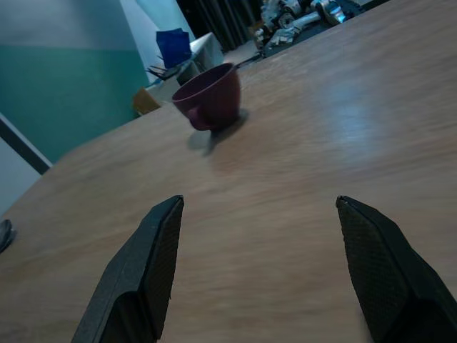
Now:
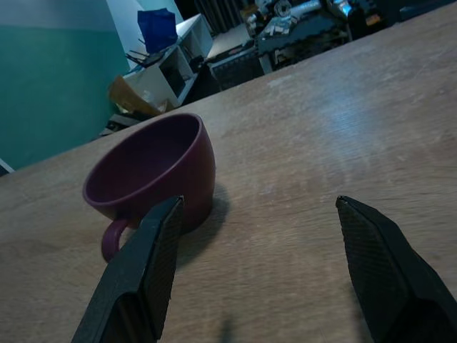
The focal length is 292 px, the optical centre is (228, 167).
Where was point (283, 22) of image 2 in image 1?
[286, 33]
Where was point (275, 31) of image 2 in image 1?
[280, 40]
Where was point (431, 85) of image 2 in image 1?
[371, 44]
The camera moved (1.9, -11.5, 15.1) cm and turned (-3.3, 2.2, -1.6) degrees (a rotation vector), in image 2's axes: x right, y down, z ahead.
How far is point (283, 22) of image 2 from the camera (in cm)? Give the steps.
In image 1: (286, 33)
Lens distortion: small
Without the rotation = (286, 33) rotated by (3.3, -2.2, 1.6) degrees = (280, 15)
Parallax in y = 15 − 22 = -7 px, too small to triangulate
Estimated depth ≈ 136.0 cm
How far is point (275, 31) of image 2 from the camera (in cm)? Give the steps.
In image 1: (280, 40)
Lens distortion: small
Without the rotation = (280, 40) rotated by (3.3, -2.2, 1.6) degrees = (274, 22)
Parallax in y = 22 − 31 = -9 px, too small to triangulate
Estimated depth ≈ 136.3 cm
